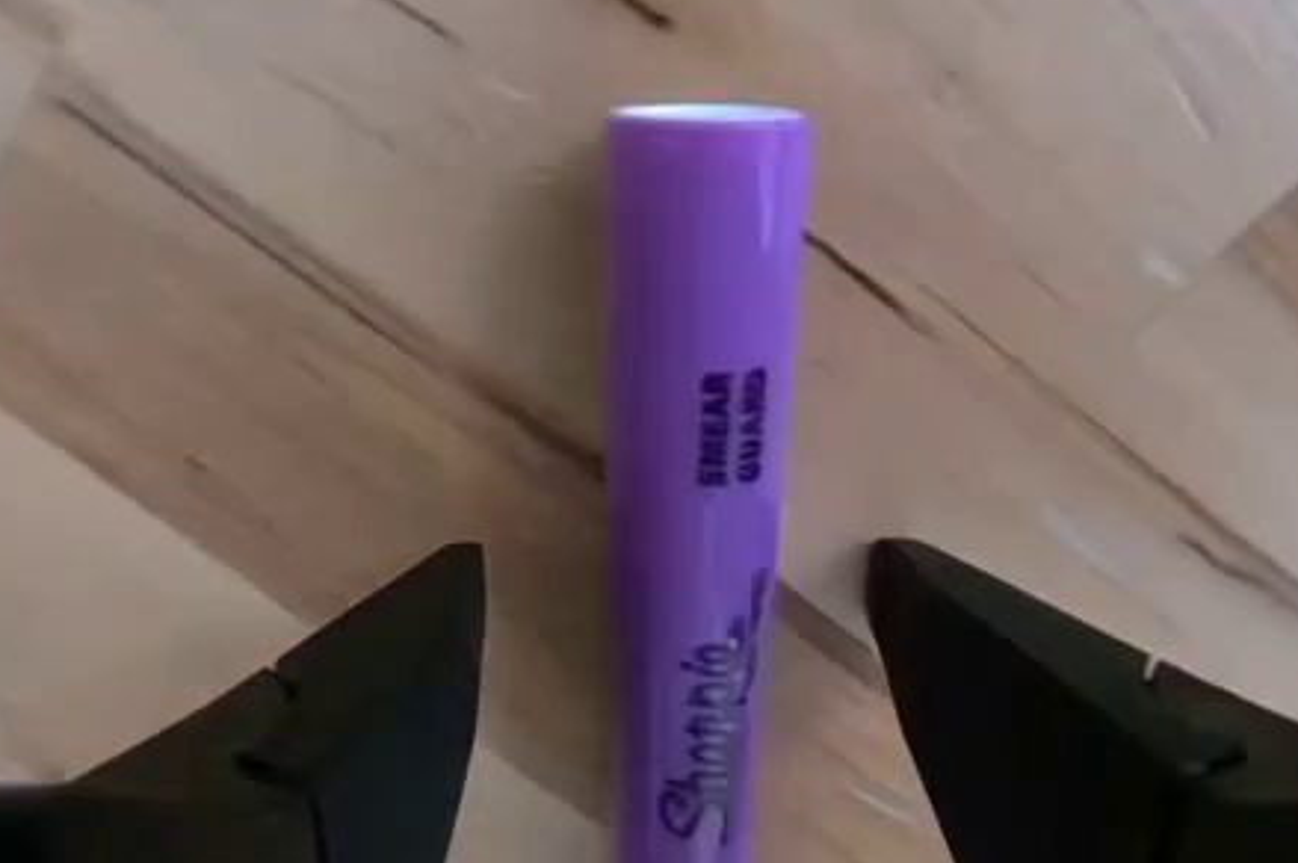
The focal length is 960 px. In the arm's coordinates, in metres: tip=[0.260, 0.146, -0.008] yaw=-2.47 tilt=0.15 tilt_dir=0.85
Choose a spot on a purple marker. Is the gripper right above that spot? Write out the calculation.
Purple marker: at (708, 518)
Where the gripper would land: (695, 575)
Gap right in the picture ~ 0.002 m
Gap up in the picture ~ 0.015 m
Picture right, in the arm's axes = (cos(yaw), sin(yaw)) = (cos(-2.47), sin(-2.47)) = (-0.783, -0.622)
Picture up, in the arm's axes = (-sin(yaw), cos(yaw)) = (0.622, -0.783)
Move = gap right * picture right + gap up * picture up = 0.002 * (-0.783, -0.622) + 0.015 * (0.622, -0.783) = (0.008, -0.013) m
Goal = tip + move = (0.260, 0.146) + (0.008, -0.013) = (0.268, 0.133) m
Distance to move = sqrt(0.008**2 + (-0.013)**2) = 0.015 m
Lined up (within 0.02 m)? 0.015 < 0.02, so yes
